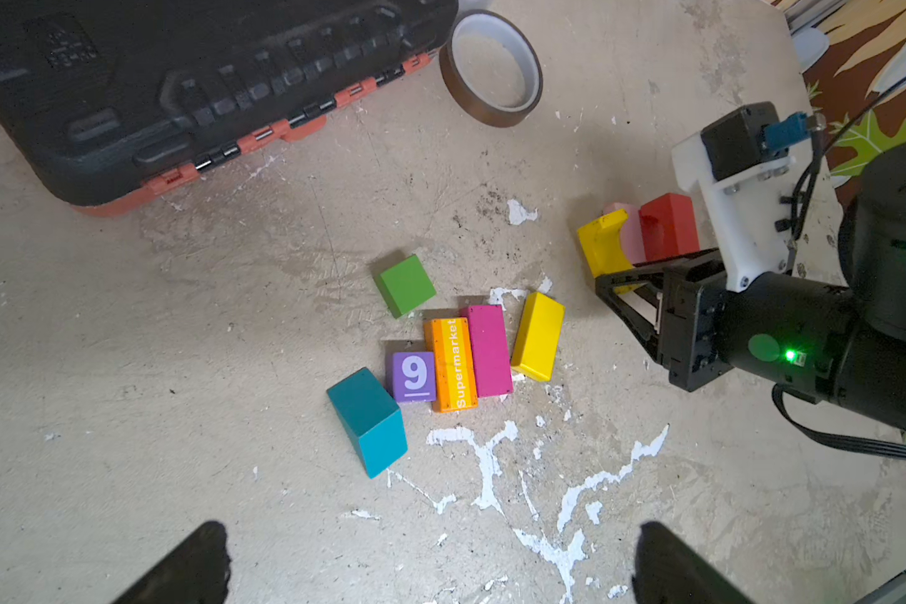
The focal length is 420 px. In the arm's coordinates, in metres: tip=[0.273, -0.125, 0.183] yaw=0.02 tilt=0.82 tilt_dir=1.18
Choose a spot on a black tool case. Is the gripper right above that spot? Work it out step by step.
Black tool case: pixel (144, 57)
Spot straight below the gripper: (310, 479)
Offset right in the image ≈ -0.099 m
Offset up in the image ≈ 0.186 m
Image right, in the arm's axes = (cos(yaw), sin(yaw)) = (cos(0.02), sin(0.02)) = (1.000, 0.020)
Image up, in the arm's axes = (-sin(yaw), cos(yaw)) = (-0.020, 1.000)
Move = offset right × image right + offset up × image up = -0.099 × (1.000, 0.020) + 0.186 × (-0.020, 1.000) = (-0.103, 0.184) m
Goal = tip + move = (0.273, -0.125) + (-0.103, 0.184) = (0.170, 0.059) m
Length of the move = √((-0.103)² + 0.184²) = 0.211 m
Lined up (within 0.02 m)? 0.211 ≥ 0.02, so no
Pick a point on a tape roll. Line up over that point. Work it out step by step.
Tape roll: pixel (486, 24)
Spot straight below the gripper: (310, 479)
Offset right in the image ≈ 0.119 m
Offset up in the image ≈ 0.339 m
Image right, in the arm's axes = (cos(yaw), sin(yaw)) = (cos(0.02), sin(0.02)) = (1.000, 0.020)
Image up, in the arm's axes = (-sin(yaw), cos(yaw)) = (-0.020, 1.000)
Move = offset right × image right + offset up × image up = 0.119 × (1.000, 0.020) + 0.339 × (-0.020, 1.000) = (0.112, 0.341) m
Goal = tip + move = (0.273, -0.125) + (0.112, 0.341) = (0.385, 0.216) m
Length of the move = √(0.112² + 0.341²) = 0.359 m
Lined up already (within 0.02 m)? 0.359 ≥ 0.02, so no
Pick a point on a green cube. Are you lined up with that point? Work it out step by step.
Green cube: pixel (407, 289)
Spot straight below the gripper: (310, 479)
Offset right in the image ≈ 0.051 m
Offset up in the image ≈ 0.110 m
Image right, in the arm's axes = (cos(yaw), sin(yaw)) = (cos(0.02), sin(0.02)) = (1.000, 0.020)
Image up, in the arm's axes = (-sin(yaw), cos(yaw)) = (-0.020, 1.000)
Move = offset right × image right + offset up × image up = 0.051 × (1.000, 0.020) + 0.110 × (-0.020, 1.000) = (0.049, 0.111) m
Goal = tip + move = (0.273, -0.125) + (0.049, 0.111) = (0.322, -0.014) m
Length of the move = √(0.049² + 0.111²) = 0.121 m
Lined up (within 0.02 m)? 0.121 ≥ 0.02, so no
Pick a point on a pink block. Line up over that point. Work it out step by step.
Pink block: pixel (486, 321)
Spot straight below the gripper: (310, 479)
Offset right in the image ≈ 0.111 m
Offset up in the image ≈ 0.096 m
Image right, in the arm's axes = (cos(yaw), sin(yaw)) = (cos(0.02), sin(0.02)) = (1.000, 0.020)
Image up, in the arm's axes = (-sin(yaw), cos(yaw)) = (-0.020, 1.000)
Move = offset right × image right + offset up × image up = 0.111 × (1.000, 0.020) + 0.096 × (-0.020, 1.000) = (0.109, 0.098) m
Goal = tip + move = (0.273, -0.125) + (0.109, 0.098) = (0.382, -0.027) m
Length of the move = √(0.109² + 0.098²) = 0.147 m
Lined up already (within 0.02 m)? 0.147 ≥ 0.02, so no
